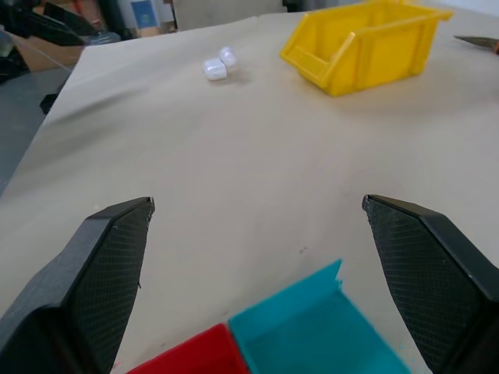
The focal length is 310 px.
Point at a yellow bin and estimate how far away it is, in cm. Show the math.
Pixel: (351, 48)
Endpoints: (287, 61), (434, 31)
Span in the image = sqrt((434 - 287)^2 + (61 - 31)^2) = 150 px
True span: about 18.7 cm
Distance from the camera = focal length * true span / span in the image = 310 * 18.7 / 150 = 38.6 cm
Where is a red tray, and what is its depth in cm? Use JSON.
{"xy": [210, 352], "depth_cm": 14.1}
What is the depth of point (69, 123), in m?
0.425
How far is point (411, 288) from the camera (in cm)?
7.6
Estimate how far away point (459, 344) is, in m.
0.061
